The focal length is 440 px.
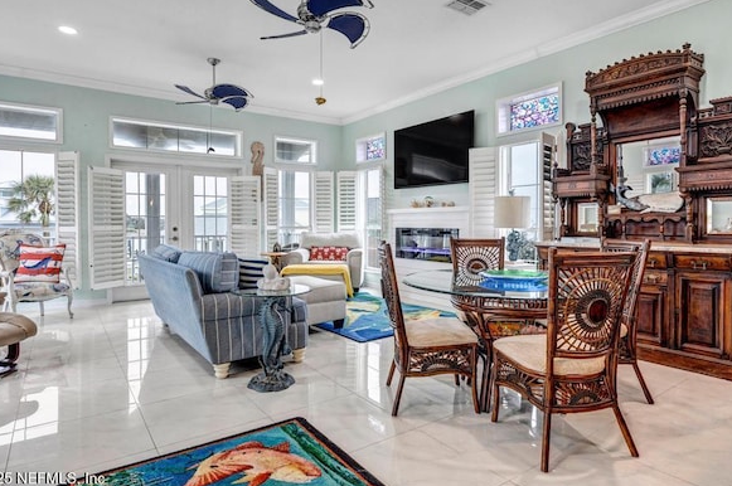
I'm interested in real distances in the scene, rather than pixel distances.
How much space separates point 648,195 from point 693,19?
1.55 metres

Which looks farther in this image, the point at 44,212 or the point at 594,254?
the point at 44,212

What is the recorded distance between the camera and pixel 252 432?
2.43 m

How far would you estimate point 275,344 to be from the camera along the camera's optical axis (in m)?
3.21

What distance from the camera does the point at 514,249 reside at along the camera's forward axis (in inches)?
211

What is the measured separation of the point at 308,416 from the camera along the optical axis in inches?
104

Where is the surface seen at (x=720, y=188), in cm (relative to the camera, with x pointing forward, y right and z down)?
(348, 283, -44)

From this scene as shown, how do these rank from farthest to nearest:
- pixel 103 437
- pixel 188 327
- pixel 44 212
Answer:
pixel 44 212 → pixel 188 327 → pixel 103 437

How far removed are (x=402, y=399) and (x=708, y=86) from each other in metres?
3.64

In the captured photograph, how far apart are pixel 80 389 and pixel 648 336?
438cm

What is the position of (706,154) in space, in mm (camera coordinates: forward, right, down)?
(3624, 2833, -740)

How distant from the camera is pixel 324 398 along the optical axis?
293 cm

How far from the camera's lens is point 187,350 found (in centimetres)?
404

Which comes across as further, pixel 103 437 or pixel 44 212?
pixel 44 212

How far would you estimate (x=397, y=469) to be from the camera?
208cm

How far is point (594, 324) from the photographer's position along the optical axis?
206 cm

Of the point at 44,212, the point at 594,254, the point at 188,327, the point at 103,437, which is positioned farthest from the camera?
the point at 44,212

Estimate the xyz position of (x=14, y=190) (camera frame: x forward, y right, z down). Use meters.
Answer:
(5.67, -4.56, -0.68)

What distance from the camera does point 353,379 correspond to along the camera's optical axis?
3.26m

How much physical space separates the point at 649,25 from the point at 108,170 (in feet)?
21.6

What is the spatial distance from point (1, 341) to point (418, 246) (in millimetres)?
4909

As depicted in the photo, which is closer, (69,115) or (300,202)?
(69,115)

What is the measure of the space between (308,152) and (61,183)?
3892 millimetres
